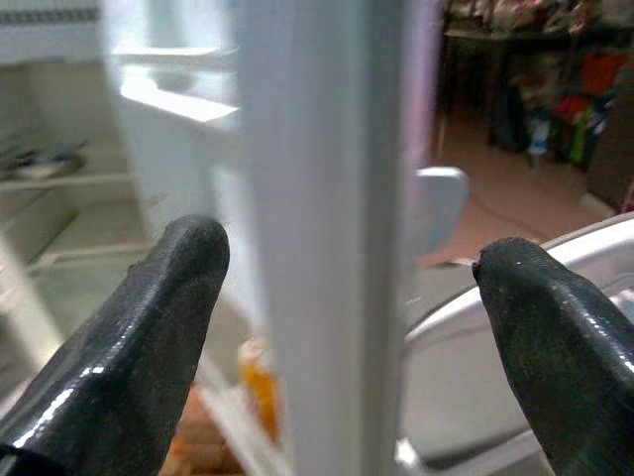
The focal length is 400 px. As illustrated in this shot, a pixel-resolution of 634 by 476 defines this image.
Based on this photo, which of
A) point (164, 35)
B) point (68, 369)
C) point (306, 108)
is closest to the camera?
point (68, 369)

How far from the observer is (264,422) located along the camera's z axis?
1.831ft

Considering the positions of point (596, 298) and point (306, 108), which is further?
point (306, 108)

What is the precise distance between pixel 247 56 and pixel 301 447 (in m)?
0.342

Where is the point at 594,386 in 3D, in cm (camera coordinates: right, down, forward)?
(4.4, 2.4, 6.2)

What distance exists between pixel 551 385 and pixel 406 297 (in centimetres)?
22.2

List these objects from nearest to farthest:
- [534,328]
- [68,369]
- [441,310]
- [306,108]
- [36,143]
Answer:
[68,369] < [534,328] < [306,108] < [441,310] < [36,143]

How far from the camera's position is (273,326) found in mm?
306

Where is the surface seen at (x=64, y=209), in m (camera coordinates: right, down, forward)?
(-0.610, -0.055, 0.939)

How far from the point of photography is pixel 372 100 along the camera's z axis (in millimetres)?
233

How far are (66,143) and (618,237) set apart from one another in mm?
1064

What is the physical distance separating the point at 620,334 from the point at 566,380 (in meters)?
0.012

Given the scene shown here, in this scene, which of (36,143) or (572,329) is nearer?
(572,329)

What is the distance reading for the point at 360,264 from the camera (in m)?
0.286

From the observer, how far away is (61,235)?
34.63 inches

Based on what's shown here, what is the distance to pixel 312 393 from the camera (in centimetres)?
33.8

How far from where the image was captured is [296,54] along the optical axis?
0.215 meters

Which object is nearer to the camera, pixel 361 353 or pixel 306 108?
pixel 306 108

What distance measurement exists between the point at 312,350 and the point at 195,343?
247 mm

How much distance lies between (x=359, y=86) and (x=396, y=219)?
87 mm

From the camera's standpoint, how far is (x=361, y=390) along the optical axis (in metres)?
0.338

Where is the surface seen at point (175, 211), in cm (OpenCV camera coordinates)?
(-20.8, -3.1, 57.5)

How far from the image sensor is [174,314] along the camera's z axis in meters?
0.071
